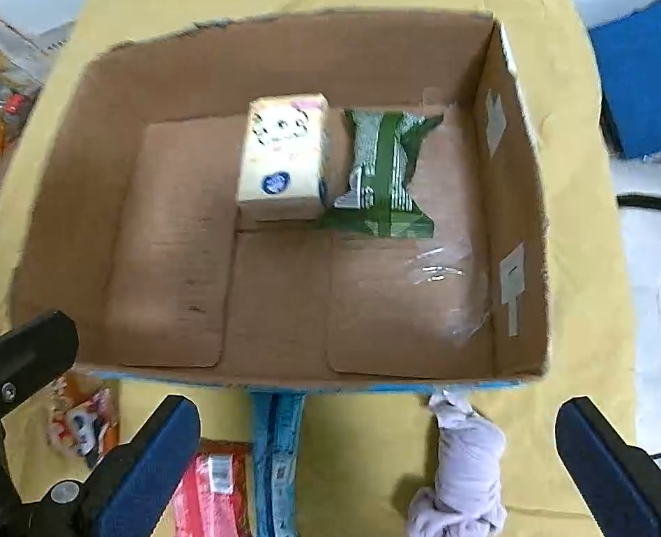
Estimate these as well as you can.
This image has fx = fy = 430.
Distance of the rolled lilac cloth located at (460, 491) from the lens in inches? Number only.
Answer: 8.3
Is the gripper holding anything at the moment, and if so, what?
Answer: No, nothing
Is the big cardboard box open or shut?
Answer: The big cardboard box is open at the top.
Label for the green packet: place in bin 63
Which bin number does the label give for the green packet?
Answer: The label says the green packet goes in bin 63.
What's the length of the vector from the rolled lilac cloth located at (460, 491) to the spot at pixel (175, 221) in inches? Number only.
Answer: 10.6
Report the depth value at the spot at pixel (240, 218). [inches] Number only.
Answer: 12.0
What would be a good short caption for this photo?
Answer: A cardboard box with a small carton and a green packet inside sits on a yellow cloth.
